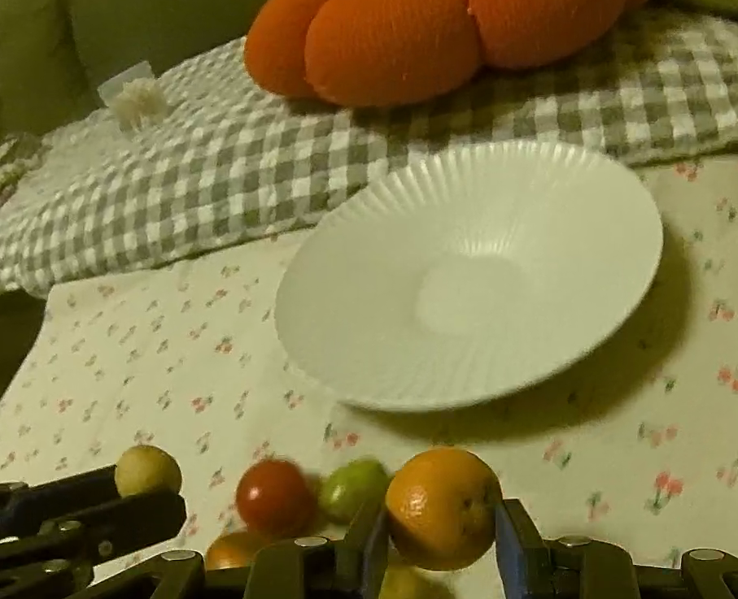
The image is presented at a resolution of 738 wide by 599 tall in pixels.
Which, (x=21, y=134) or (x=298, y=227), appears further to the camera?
(x=21, y=134)

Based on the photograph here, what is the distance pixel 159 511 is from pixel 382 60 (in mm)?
316

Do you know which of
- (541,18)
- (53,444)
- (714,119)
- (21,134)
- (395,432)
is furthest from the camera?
(21,134)

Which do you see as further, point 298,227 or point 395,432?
point 298,227

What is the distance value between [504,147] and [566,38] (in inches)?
3.66

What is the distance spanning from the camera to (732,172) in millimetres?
314

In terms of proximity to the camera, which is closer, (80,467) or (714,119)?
(714,119)

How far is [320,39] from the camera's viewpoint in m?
0.405

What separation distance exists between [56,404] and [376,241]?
0.949 ft

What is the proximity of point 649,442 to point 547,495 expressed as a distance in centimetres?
5.0

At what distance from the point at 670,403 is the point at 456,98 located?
283mm

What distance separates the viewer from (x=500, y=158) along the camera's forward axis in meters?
0.376

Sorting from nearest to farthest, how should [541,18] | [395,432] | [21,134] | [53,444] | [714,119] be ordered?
1. [395,432]
2. [714,119]
3. [541,18]
4. [53,444]
5. [21,134]

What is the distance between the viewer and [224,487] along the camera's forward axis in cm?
30.7

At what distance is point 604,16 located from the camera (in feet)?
1.195

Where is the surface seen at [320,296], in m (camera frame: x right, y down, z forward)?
(-0.028, -0.002, 0.348)

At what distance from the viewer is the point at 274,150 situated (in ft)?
1.572

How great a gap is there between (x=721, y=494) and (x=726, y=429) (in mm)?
32

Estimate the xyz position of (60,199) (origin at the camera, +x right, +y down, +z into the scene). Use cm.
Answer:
(-34.5, -11.8, 61.2)

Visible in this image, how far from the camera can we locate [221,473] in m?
0.316

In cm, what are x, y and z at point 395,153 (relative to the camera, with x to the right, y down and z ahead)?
(1.7, -10.6, 43.1)

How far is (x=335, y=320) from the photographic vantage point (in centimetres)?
33.5

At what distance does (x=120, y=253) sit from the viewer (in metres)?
0.534
